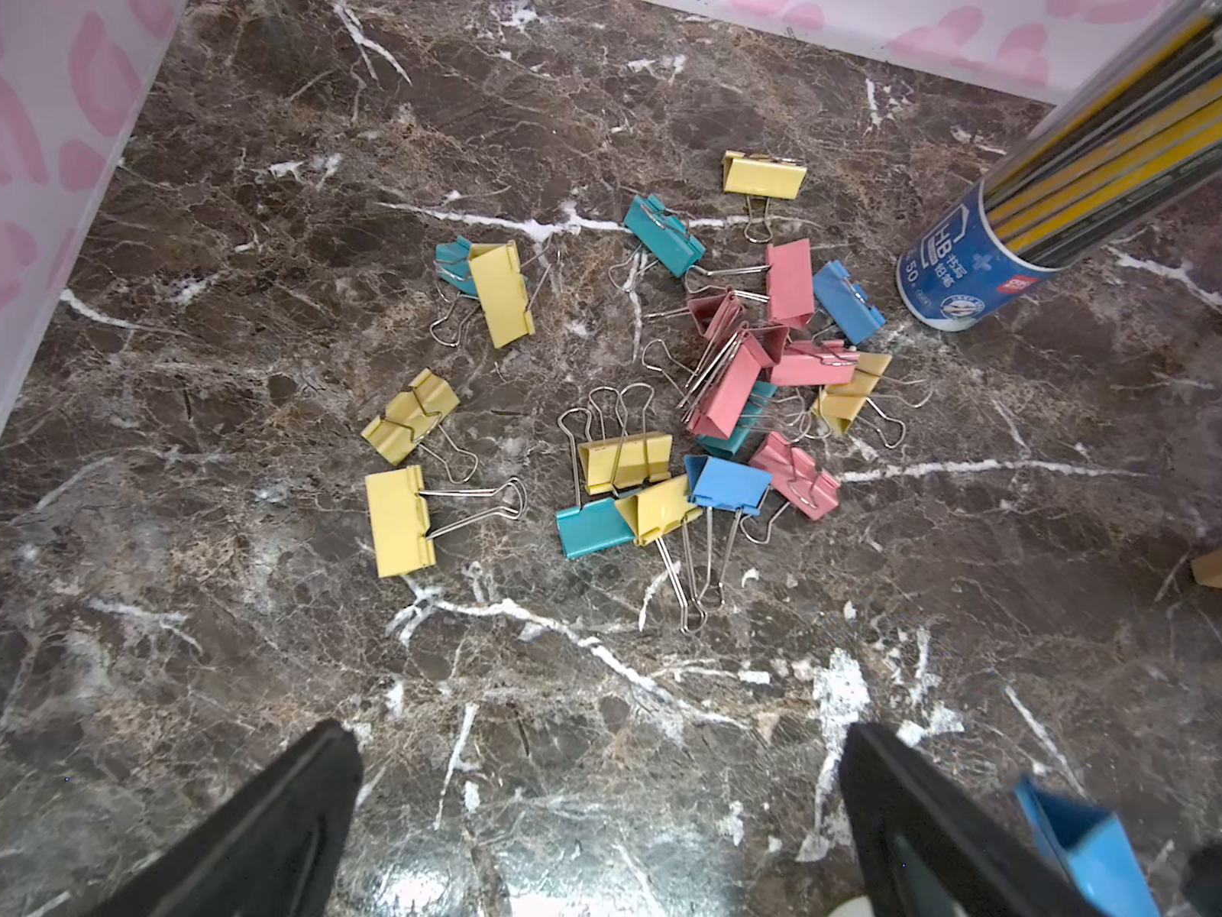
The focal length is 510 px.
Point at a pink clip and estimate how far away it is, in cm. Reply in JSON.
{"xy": [811, 488], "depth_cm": 29.8}
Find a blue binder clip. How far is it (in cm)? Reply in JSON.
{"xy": [1081, 838], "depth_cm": 14.8}
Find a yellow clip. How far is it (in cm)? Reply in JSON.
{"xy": [496, 259], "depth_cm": 27.1}
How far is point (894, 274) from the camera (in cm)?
35.4
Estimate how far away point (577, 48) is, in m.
0.37
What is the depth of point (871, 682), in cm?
29.2
